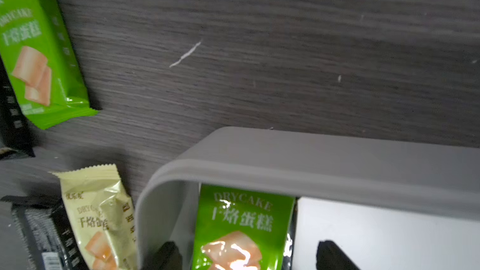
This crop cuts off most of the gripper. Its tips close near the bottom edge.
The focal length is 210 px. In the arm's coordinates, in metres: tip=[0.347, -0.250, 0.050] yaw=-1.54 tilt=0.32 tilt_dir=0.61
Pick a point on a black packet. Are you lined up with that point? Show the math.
Black packet: at (58, 265)
Where the gripper would land: (242, 252)
Error right in the image ≈ -0.147 m
Error up in the image ≈ -0.055 m
Image right, in the arm's axes = (cos(yaw), sin(yaw)) = (cos(-1.54), sin(-1.54)) = (0.031, -1.000)
Image up, in the arm's axes = (-sin(yaw), cos(yaw)) = (1.000, 0.031)
Move = error right * image right + error up * image up = -0.147 * (0.031, -1.000) + (-0.055) * (1.000, 0.031) = (-0.060, 0.145) m
Goal = tip + move = (0.347, -0.250) + (-0.060, 0.145) = (0.287, -0.105) m
Distance to move = sqrt((-0.060)^2 + 0.145^2) = 0.157 m
Lined up (within 0.02 m)? 0.157 >= 0.02, so no
